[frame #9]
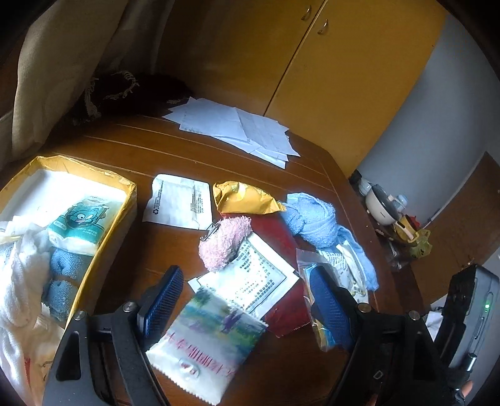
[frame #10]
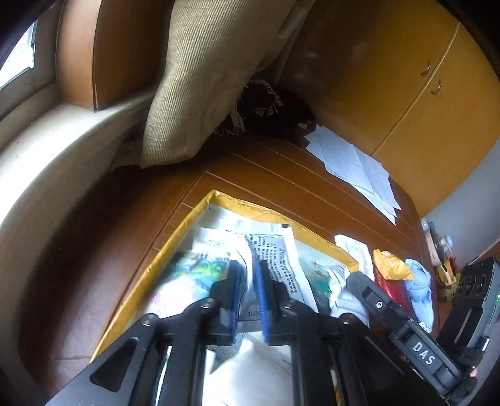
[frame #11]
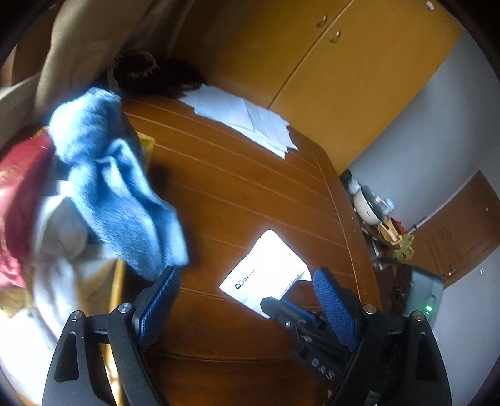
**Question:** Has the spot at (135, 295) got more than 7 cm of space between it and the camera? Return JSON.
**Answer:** {"value": true}

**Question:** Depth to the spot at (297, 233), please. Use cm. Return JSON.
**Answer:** {"value_cm": 30.0}

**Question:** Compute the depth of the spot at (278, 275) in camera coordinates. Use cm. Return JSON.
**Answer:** {"value_cm": 18.7}

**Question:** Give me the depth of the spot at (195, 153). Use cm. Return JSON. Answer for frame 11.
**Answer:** {"value_cm": 28.8}

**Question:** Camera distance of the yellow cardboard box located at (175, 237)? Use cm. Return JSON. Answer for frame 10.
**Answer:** {"value_cm": 15.4}

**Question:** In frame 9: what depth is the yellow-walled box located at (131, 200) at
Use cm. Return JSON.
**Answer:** {"value_cm": 15.4}

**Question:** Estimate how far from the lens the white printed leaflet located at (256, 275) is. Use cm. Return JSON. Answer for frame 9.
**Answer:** {"value_cm": 16.8}

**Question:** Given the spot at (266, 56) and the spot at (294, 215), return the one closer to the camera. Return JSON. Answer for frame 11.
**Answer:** {"value": "spot at (294, 215)"}

